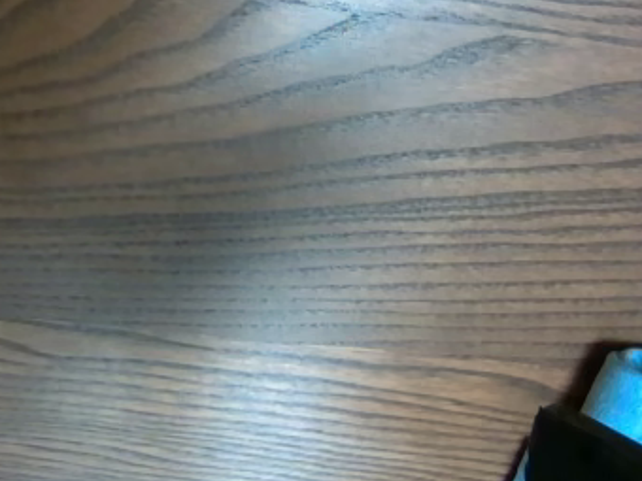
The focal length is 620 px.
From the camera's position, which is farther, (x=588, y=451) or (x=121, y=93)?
(x=121, y=93)

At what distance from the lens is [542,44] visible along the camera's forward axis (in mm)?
205

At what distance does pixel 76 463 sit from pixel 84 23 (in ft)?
0.560

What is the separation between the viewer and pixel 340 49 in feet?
0.640

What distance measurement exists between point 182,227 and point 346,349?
79 mm

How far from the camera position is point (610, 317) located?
249 millimetres

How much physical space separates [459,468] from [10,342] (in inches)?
7.38

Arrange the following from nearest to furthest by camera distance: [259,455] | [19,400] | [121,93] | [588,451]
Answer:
[588,451] → [121,93] → [19,400] → [259,455]

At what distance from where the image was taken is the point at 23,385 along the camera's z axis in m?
0.224

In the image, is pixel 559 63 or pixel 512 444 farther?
pixel 512 444

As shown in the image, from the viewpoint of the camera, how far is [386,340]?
239 millimetres

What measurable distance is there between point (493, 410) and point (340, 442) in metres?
0.062

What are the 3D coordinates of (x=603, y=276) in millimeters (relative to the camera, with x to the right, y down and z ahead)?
(103, 13, 242)

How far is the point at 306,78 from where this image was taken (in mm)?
197

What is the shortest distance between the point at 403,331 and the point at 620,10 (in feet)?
0.426

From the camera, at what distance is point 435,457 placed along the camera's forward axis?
264mm

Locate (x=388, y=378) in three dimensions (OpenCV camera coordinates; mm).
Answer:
(25, 53, 246)

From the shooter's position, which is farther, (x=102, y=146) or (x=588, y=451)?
(x=102, y=146)

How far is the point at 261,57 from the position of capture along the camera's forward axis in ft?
0.629

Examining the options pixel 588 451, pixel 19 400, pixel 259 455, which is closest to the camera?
pixel 588 451

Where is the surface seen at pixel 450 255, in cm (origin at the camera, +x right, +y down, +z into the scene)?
(4.6, 0.5, 22.9)

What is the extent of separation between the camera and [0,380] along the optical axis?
0.222m

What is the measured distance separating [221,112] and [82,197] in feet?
0.183
